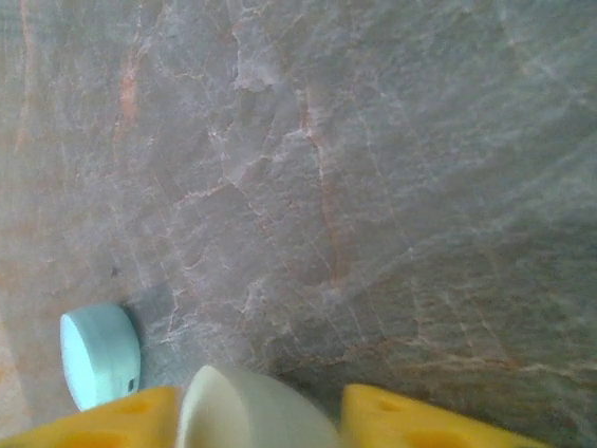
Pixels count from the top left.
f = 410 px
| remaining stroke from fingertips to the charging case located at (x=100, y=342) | 2.7 inches |
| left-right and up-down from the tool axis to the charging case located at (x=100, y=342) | left by 2.7 inches and down by 1.5 inches |
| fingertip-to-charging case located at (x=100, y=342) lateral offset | left by 2.7 inches |
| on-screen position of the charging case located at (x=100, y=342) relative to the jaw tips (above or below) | above |
